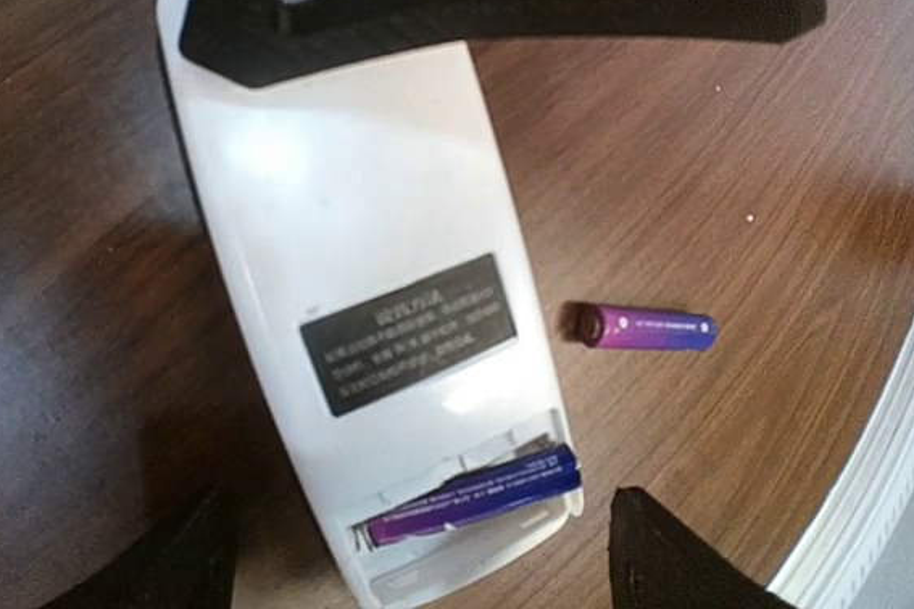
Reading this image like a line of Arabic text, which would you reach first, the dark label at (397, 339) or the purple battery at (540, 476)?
The purple battery

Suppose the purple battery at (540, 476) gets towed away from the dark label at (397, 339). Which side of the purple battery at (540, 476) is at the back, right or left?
Left

